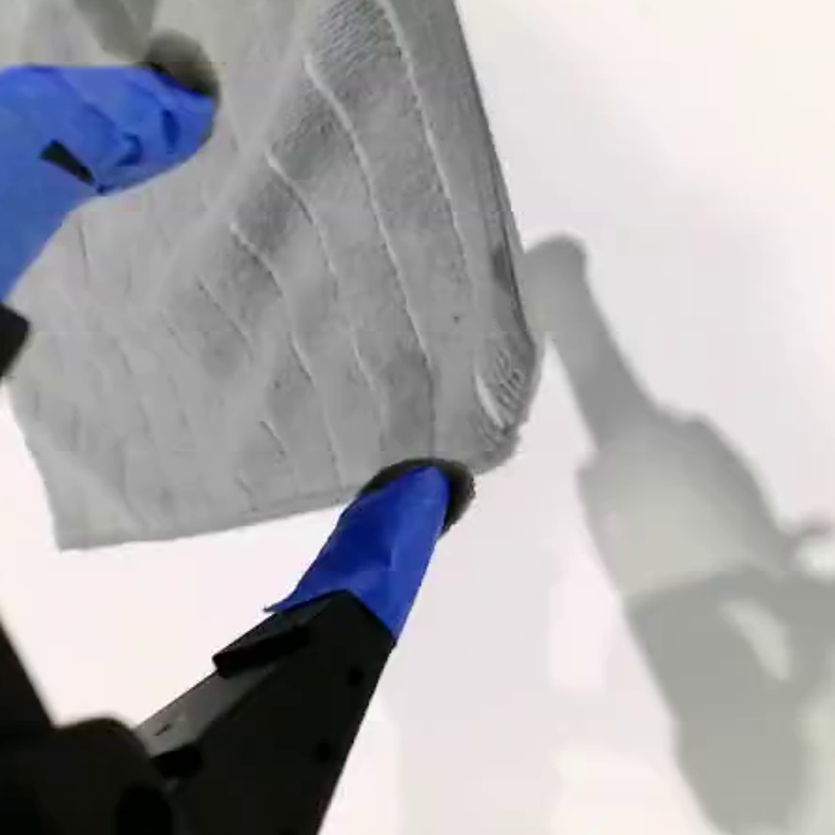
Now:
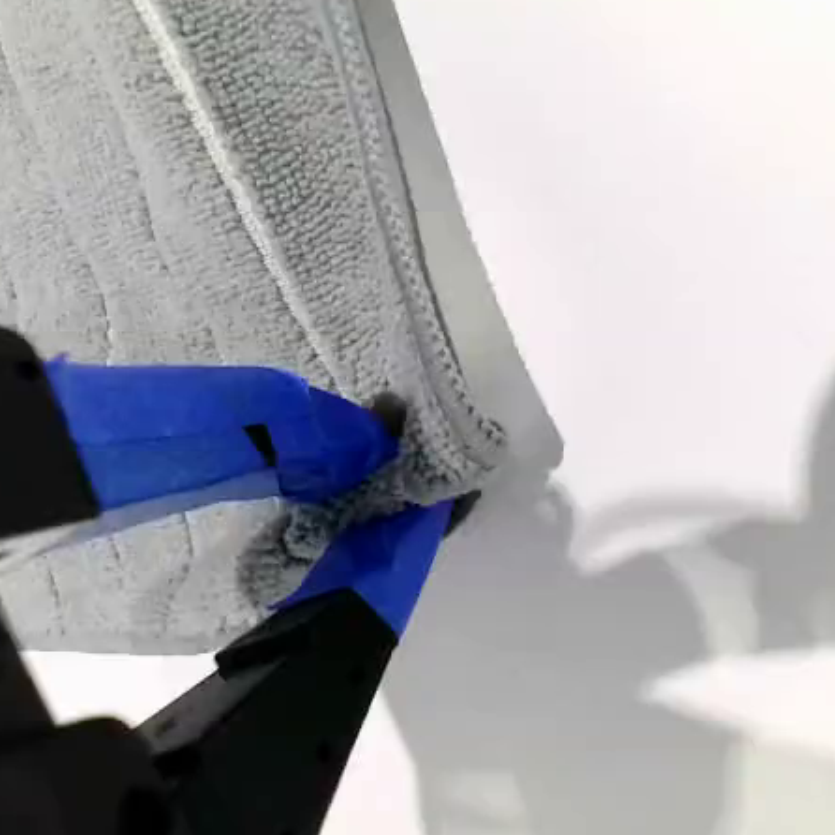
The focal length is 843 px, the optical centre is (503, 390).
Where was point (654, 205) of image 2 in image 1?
[703, 276]
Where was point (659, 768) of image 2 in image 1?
[698, 646]
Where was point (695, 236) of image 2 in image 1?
[727, 297]
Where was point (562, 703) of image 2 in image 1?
[636, 597]
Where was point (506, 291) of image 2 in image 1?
[612, 324]
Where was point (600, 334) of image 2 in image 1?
[668, 355]
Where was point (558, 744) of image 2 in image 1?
[633, 625]
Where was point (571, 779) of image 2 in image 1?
[641, 650]
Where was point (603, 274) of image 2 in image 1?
[671, 317]
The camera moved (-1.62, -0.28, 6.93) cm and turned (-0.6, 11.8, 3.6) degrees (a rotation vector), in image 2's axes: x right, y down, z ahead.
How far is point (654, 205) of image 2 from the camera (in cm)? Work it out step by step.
Match in image 1: (703, 276)
Lens distortion: small
Without the rotation = (703, 276) rotated by (0.6, -11.8, -3.6) degrees = (518, 263)
Shift in x = 518 − 654 = -136 px
Pixels from centre = 518 − 503 = 15 px
Depth = (focal length × move right − pixels from centre × move ahead) / shift = (843 × (-1.62) − 15 × 6.93) / (-136) = (-1365.66 − 103.95) / (-136) = -1469.61 / (-136) = 10.8 cm
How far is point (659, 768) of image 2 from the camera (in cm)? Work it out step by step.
Match in image 1: (698, 646)
Lens distortion: small
Without the rotation = (698, 646) rotated by (0.6, -11.8, -3.6) degrees = (536, 623)
Shift in y = 623 − 768 = -145 px
Pixels from centre = 623 − 390 = 233 px
Depth = (focal length × move down − pixels from centre × move ahead) / shift = (843 × (-0.28) − 233 × 6.93) / (-145) = (-236.04 − 1614.69) / (-145) = -1850.73 / (-145) = 12.8 cm
